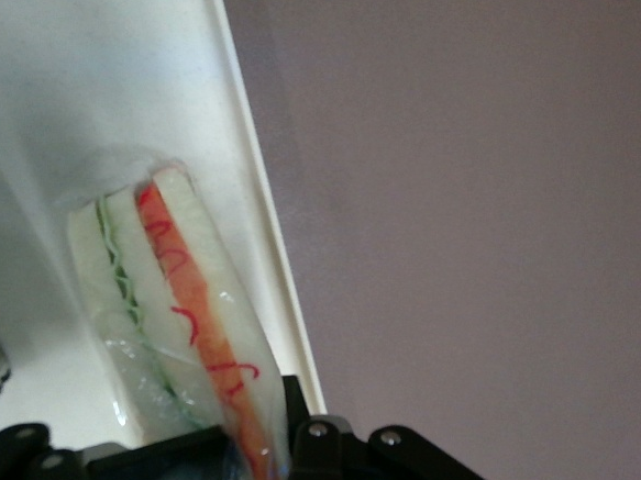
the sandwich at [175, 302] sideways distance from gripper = 2.8 cm left
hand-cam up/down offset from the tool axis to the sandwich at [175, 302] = 3.8 cm up
